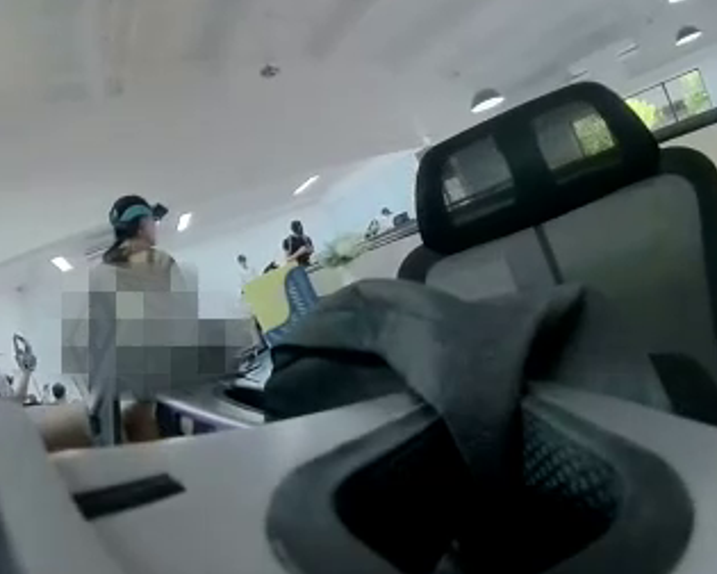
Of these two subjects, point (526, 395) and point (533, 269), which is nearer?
point (526, 395)

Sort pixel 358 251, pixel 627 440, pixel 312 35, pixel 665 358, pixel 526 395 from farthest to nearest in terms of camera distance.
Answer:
pixel 312 35, pixel 358 251, pixel 665 358, pixel 526 395, pixel 627 440

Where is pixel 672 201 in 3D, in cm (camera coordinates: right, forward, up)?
(42.4, 32.9, 10.0)

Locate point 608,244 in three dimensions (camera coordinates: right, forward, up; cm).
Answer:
(35.3, 40.3, 4.7)

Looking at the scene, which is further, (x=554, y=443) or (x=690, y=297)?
(x=690, y=297)

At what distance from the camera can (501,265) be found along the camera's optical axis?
495 mm

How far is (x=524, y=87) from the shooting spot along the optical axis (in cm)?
429.5

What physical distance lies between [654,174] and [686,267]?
0.489 feet

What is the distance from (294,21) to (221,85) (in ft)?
3.60

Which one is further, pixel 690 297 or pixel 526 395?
pixel 690 297

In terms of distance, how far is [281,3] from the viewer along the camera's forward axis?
102.63 inches

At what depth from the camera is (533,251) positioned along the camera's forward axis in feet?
1.54

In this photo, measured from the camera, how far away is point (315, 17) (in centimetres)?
286.3

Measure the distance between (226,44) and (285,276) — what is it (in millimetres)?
2866

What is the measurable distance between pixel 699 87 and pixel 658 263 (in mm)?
5783

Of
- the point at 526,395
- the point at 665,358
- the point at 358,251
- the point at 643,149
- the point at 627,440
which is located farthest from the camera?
the point at 358,251

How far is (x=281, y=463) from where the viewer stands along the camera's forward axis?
72 mm

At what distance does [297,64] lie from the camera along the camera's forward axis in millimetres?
3469

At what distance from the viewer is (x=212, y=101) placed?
12.105 feet

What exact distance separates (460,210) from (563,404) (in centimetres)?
43.1

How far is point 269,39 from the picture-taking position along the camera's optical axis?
9.959ft

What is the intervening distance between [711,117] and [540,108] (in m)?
0.53

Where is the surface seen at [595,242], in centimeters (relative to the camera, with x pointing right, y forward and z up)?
(33.6, 41.4, 5.2)
